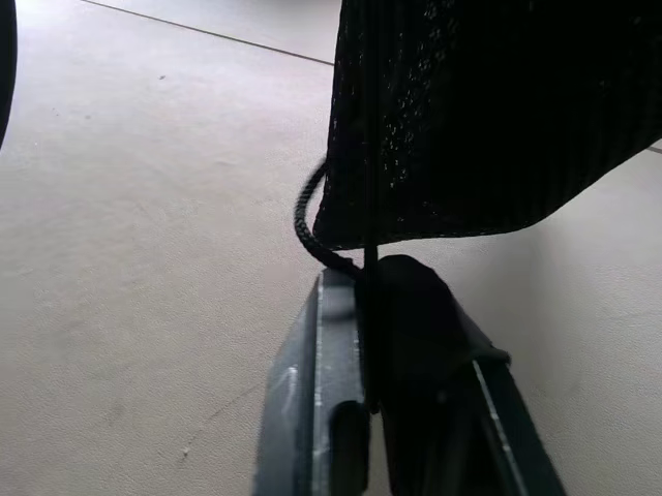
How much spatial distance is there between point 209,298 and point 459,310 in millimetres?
83

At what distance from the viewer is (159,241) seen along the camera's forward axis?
14.6cm

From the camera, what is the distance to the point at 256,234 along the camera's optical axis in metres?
0.14

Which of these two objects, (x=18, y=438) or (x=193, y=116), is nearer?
(x=18, y=438)

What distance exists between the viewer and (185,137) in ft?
0.60

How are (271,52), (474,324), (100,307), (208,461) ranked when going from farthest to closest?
(271,52)
(100,307)
(208,461)
(474,324)

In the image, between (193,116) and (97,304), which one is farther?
(193,116)

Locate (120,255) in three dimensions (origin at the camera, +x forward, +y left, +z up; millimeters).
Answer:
(143, 71, -3)

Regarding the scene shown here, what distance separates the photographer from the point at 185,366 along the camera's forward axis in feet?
0.38

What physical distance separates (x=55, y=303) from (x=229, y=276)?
0.06 metres

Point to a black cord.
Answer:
(301, 219)

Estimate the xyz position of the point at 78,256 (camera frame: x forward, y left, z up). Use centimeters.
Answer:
(14.3, 8.6, -0.4)

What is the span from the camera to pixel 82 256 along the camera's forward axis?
0.14m

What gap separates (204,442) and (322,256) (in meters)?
0.06

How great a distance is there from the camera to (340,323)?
6.7 centimetres

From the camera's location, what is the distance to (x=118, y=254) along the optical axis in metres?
0.14

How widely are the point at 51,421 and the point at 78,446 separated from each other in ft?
0.04

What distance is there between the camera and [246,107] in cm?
19.4
